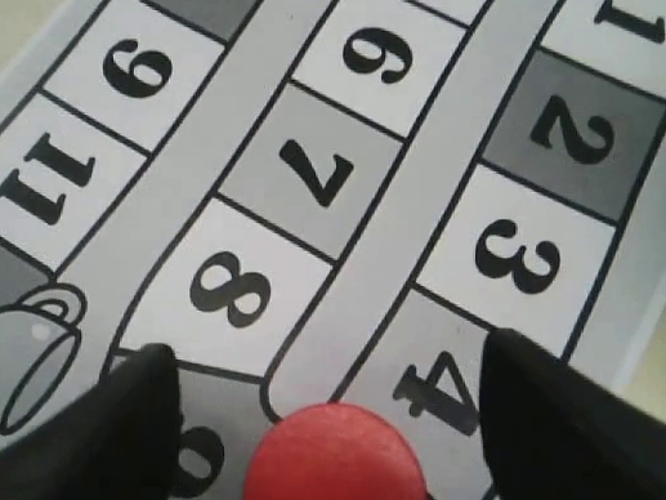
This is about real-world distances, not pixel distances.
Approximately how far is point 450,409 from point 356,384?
0.085 ft

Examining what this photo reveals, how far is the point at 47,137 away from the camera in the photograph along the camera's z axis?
0.201 m

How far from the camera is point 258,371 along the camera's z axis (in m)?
0.178

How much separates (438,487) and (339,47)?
13.9 centimetres

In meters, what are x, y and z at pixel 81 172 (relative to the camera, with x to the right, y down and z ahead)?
(-0.079, -0.025, 0.197)

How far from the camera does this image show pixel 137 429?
9.3 centimetres

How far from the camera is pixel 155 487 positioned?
0.102m

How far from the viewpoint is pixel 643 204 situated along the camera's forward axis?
0.636 feet

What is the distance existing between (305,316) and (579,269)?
0.261 ft

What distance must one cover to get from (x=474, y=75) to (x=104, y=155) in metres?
0.122

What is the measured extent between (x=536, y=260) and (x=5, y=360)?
155 mm

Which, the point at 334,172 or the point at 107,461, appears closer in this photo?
the point at 107,461

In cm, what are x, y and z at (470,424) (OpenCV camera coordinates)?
(3.7, 4.7, 17.4)

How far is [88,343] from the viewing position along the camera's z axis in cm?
18.1

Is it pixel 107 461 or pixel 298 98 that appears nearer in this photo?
pixel 107 461

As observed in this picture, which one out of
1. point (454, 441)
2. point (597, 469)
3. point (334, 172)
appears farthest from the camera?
point (334, 172)

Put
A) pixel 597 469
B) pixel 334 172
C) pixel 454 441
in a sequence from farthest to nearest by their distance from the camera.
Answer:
pixel 334 172, pixel 454 441, pixel 597 469

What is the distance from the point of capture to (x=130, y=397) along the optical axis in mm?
92

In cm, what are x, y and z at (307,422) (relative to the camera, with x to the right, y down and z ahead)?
(-0.5, 3.3, 12.2)

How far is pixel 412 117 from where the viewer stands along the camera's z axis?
0.667 ft

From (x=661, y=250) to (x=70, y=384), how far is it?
0.173m

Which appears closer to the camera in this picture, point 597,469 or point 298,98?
point 597,469

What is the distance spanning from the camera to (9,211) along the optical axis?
193 mm
